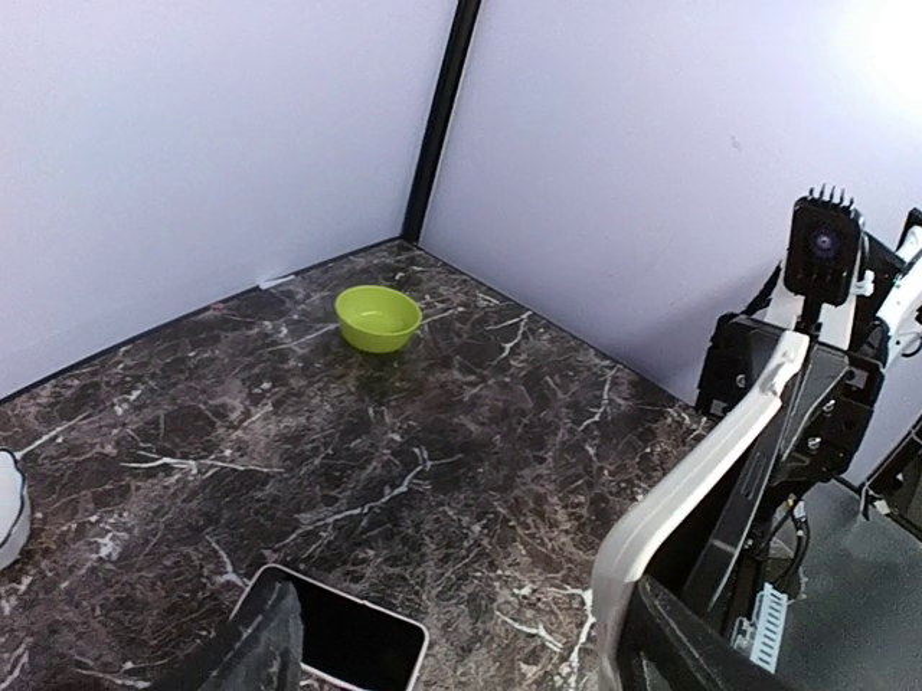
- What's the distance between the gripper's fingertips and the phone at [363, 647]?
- 31.3 cm
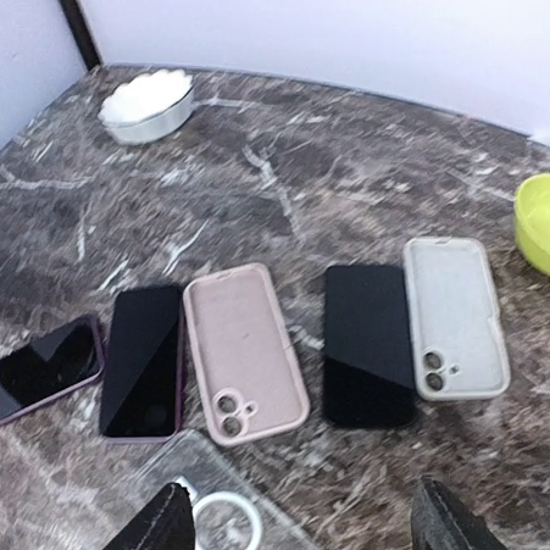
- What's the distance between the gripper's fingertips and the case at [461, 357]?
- 25.6 cm
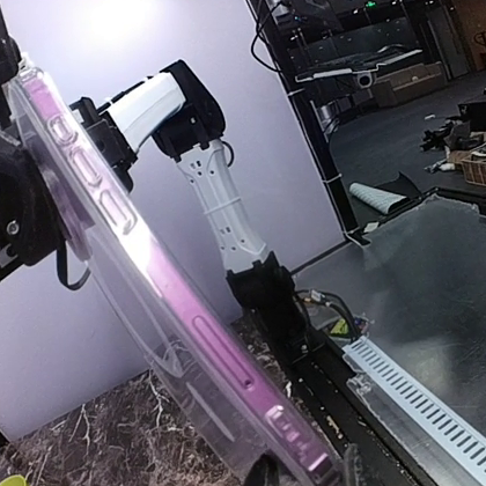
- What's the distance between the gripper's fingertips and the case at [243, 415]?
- 2.4 cm
